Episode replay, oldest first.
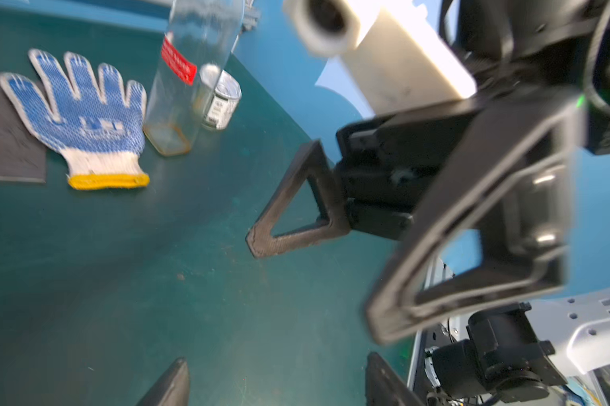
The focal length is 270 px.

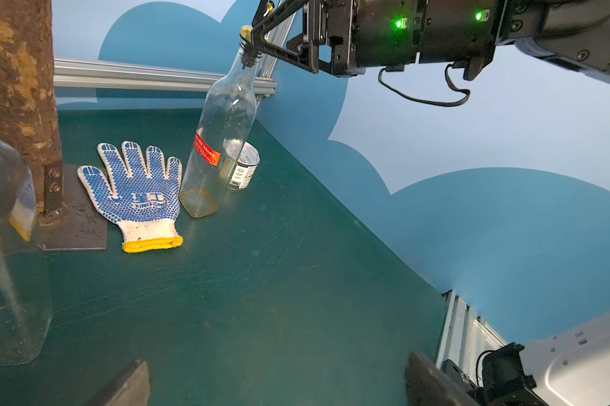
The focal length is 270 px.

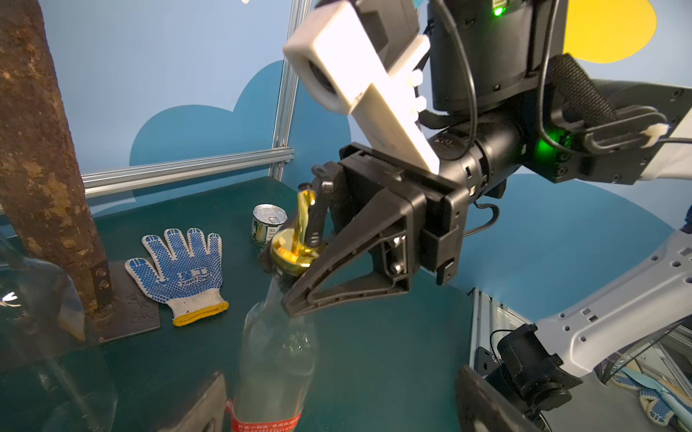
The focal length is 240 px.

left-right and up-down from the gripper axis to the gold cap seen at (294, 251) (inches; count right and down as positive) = -1, -1
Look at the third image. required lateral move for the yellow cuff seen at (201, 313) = left
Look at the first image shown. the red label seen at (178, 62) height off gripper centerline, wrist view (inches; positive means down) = -3
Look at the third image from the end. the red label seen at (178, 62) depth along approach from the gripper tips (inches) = 10
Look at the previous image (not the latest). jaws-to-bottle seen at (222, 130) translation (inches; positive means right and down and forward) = -3, -1, 11
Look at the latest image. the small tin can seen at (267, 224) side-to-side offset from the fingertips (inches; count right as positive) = -6
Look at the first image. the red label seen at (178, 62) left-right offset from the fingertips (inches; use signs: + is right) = -4
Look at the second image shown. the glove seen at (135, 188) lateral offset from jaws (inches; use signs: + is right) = -8
